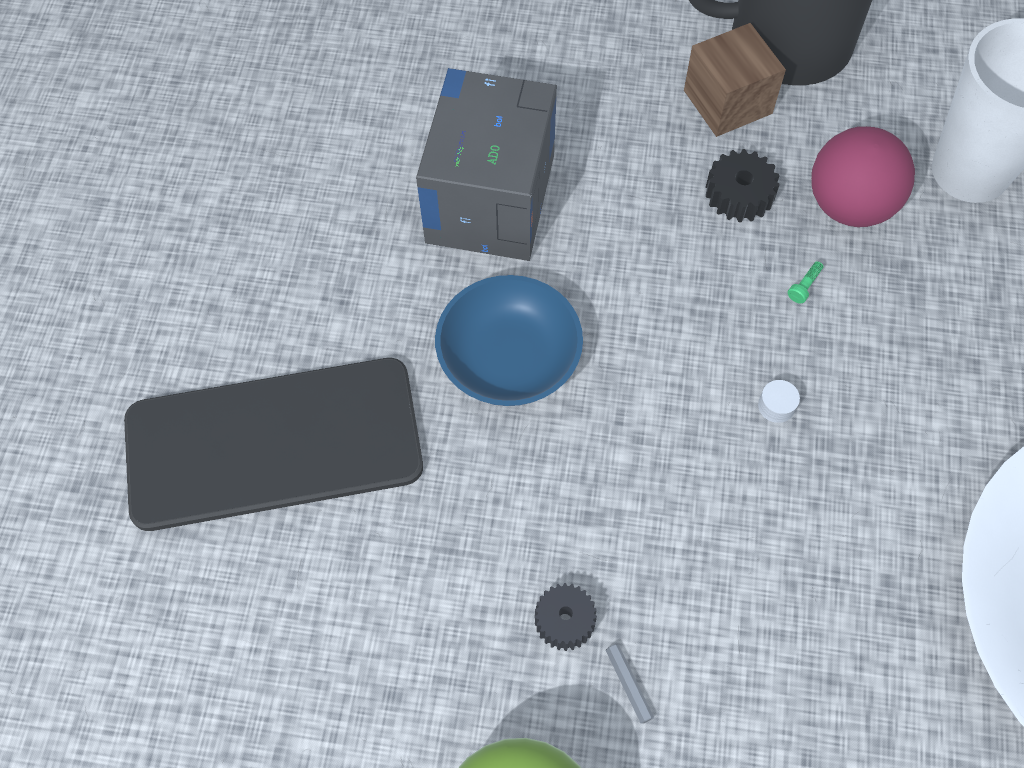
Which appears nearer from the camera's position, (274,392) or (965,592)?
(965,592)

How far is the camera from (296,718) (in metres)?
0.563

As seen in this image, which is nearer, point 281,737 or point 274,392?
point 281,737

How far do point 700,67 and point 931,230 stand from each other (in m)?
0.167

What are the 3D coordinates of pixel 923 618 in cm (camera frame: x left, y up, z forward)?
(-20.6, -11.7, 58.2)

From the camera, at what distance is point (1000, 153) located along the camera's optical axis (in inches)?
25.21

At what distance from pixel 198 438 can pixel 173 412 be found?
22mm

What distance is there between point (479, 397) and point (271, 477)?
11.7cm

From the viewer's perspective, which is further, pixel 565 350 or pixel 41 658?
pixel 565 350

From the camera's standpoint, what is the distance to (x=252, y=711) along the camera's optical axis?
0.565m

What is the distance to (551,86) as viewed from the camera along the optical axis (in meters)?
0.648

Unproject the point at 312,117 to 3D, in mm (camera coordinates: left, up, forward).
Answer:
(124, 165, 723)

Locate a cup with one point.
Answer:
(984, 119)

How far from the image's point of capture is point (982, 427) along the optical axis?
627 millimetres

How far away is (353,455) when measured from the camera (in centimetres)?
61.4

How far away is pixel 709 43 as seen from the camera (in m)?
0.694

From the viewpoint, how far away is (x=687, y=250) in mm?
678

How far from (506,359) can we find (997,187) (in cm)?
30.4
